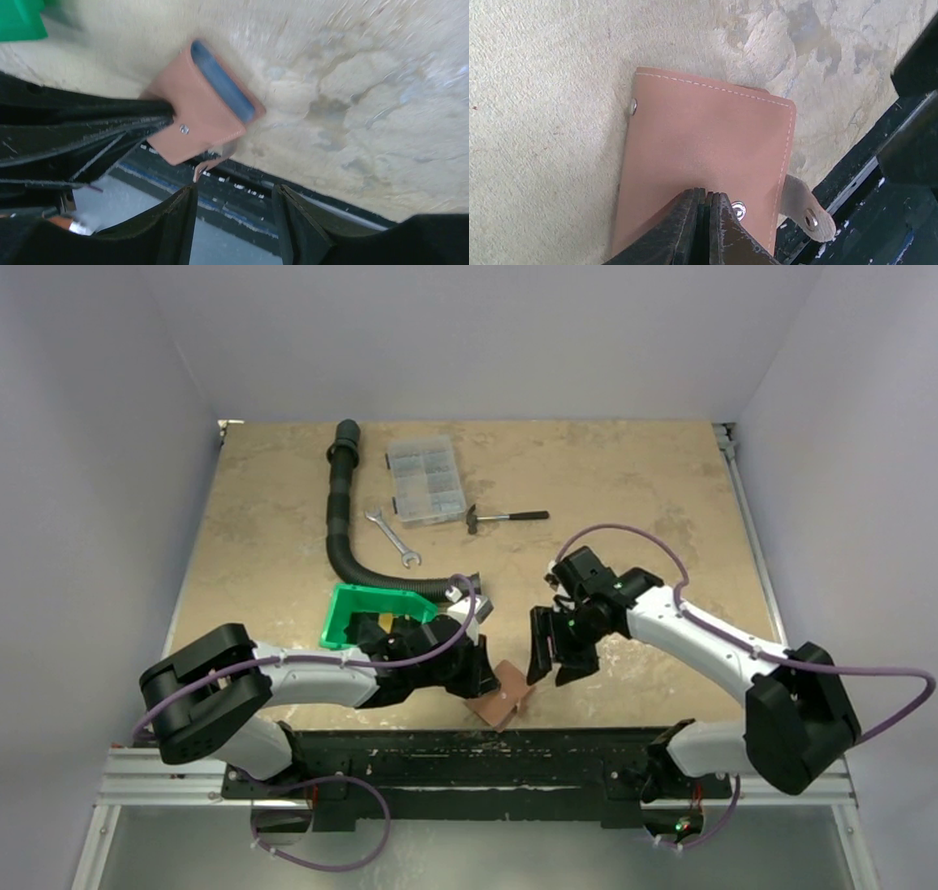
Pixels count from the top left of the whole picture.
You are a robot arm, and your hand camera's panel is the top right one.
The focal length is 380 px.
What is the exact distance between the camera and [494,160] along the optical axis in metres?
0.137

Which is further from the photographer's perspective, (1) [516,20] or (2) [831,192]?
(2) [831,192]

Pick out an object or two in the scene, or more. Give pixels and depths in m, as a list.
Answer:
- table [477, 54]: 0.131 m
- card holder [707, 134]: 0.149 m

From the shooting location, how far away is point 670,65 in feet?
0.551

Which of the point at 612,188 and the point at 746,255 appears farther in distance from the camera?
the point at 612,188

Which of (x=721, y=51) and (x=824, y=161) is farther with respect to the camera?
(x=824, y=161)

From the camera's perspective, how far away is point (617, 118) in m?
0.158

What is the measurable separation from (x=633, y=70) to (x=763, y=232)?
90mm

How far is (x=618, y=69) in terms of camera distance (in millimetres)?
156

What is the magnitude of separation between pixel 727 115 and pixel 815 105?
0.088 meters

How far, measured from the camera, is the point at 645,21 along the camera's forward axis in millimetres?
160

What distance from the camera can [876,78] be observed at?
24.6 cm

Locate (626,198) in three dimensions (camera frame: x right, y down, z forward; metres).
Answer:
(-0.030, 0.026, 0.151)

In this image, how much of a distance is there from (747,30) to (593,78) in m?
0.079

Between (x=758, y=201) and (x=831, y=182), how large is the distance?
9.0 cm

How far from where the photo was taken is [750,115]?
6.16 inches

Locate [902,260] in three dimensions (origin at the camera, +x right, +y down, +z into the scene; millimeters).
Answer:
(149, 96, 274)

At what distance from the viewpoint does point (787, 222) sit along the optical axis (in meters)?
0.218
